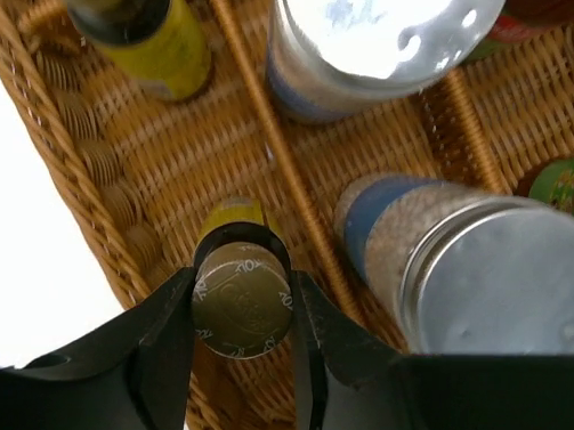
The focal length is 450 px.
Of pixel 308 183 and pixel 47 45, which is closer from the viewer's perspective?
pixel 47 45

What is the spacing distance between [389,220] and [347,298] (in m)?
0.07

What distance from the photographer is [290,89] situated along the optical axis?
0.570 ft

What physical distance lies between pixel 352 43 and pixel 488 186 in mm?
138

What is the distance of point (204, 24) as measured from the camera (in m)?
0.25

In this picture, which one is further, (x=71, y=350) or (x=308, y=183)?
(x=308, y=183)

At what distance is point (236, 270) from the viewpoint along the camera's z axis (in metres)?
0.12

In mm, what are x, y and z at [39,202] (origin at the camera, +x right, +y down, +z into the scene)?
(-151, -8, 264)

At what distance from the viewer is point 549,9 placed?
17.1cm

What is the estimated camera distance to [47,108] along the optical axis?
20.4cm

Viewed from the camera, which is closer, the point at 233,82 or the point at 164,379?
the point at 164,379

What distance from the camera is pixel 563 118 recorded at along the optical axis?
0.27 meters

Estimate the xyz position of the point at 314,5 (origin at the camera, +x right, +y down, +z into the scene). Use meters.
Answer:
(0.007, -0.052, 0.113)

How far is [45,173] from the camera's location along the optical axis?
0.26 metres

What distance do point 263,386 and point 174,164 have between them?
0.15 metres

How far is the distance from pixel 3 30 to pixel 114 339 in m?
0.18

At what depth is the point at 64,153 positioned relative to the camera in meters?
0.21

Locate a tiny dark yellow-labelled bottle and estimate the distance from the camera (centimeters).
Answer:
[241, 315], 12.6 centimeters
